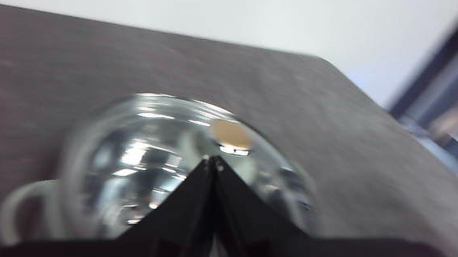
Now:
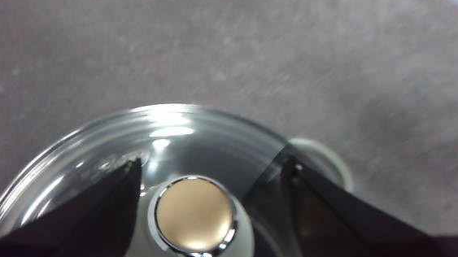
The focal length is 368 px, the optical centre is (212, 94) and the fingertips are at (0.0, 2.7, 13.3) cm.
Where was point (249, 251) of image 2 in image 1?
[254, 175]
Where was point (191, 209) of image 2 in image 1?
[230, 133]
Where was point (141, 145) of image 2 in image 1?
[181, 123]
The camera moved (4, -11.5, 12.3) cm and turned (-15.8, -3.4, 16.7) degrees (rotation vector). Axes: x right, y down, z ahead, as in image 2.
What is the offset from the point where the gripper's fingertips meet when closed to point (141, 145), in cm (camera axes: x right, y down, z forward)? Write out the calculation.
In image 1: (181, 123)
Lens distortion: small
With the camera's turn undone = (181, 123) rotated by (15.8, 3.4, -16.7) degrees = (197, 27)
Shift in y = 27 - 145 = -118 px
Pixels from centre = 27 - 94 = -67 px
Depth = (focal length * move down - pixels from centre * move ahead) / shift = (368 * (-11.5) - (-67) * 12.3) / (-118) = (-4232 - (-824.1)) / (-118) = -3407.9 / (-118) = 28.9 cm
Right of the camera = (x - centre x) * depth / focal length = (141 - 212) * 28.9 / 368 = -5.6 cm
Down from the camera = (y - centre y) * depth / focal length = (145 - 94) * 28.9 / 368 = 4.0 cm
From the fingertips = (right, down, depth) - fingertips = (-5.6, 4.0, 28.9) - (0.0, 2.7, 13.3) = (-5.6, 1.3, 15.6) cm
If I closed now, would that point be between the fingertips? no
